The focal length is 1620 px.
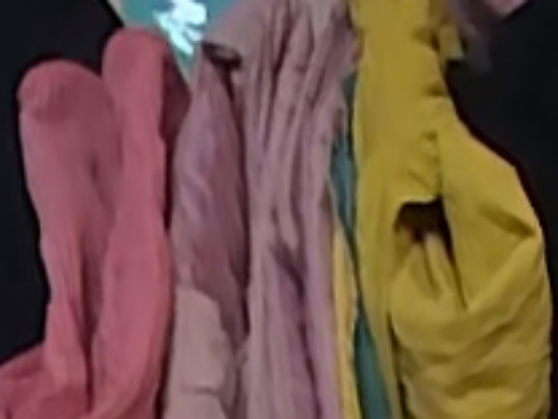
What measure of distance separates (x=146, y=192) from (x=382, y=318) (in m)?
0.088

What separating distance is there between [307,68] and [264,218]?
79mm

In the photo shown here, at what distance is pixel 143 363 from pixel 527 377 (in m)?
0.119

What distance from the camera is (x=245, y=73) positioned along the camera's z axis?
64.0 centimetres

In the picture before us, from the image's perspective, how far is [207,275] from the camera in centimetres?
56.8

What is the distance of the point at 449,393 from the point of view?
489 millimetres

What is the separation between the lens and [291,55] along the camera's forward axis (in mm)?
669

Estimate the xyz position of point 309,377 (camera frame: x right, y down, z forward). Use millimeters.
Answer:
(10, 57, 548)

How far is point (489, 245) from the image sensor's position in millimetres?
497

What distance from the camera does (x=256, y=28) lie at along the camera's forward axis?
0.650 m

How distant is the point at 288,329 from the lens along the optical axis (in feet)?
1.861

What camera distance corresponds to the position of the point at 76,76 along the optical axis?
0.665m

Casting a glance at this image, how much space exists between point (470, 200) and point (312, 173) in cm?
12.3

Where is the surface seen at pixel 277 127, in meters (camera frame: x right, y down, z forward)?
(0.000, -0.032, 0.646)

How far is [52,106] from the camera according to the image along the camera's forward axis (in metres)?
0.650

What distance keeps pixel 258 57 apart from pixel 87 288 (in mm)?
139

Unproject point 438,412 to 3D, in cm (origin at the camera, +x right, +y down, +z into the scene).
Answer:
(4.9, 6.2, 49.7)

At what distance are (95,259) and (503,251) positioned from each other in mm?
146
